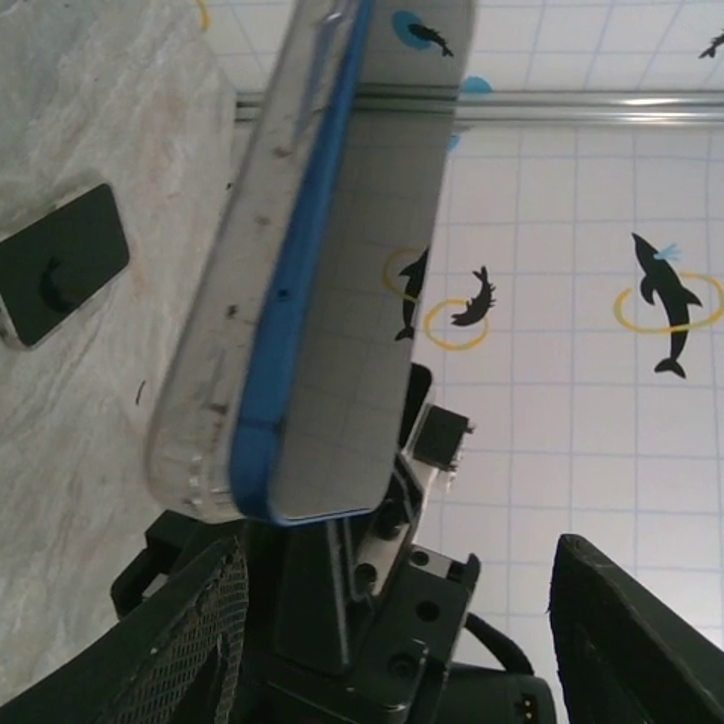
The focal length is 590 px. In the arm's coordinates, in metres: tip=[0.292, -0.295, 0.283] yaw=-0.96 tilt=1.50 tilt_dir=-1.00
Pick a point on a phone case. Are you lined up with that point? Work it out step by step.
Phone case: pixel (291, 285)
Spot straight below the gripper: left of the image
Error right in the image ≈ 0.016 m
Error up in the image ≈ 0.042 m
Image right, in the arm's axes = (cos(yaw), sin(yaw)) = (cos(-0.96), sin(-0.96)) = (0.574, -0.819)
Image up, in the arm's axes = (-sin(yaw), cos(yaw)) = (0.819, 0.574)
Move = error right × image right + error up × image up = 0.016 × (0.574, -0.819) + 0.042 × (0.819, 0.574) = (0.044, 0.011) m
Goal = tip + move = (0.292, -0.295) + (0.044, 0.011) = (0.336, -0.284) m
Distance to move = √(0.044² + 0.011²) = 0.045 m
Lined up (within 0.02 m)? 0.045 ≥ 0.02, so no
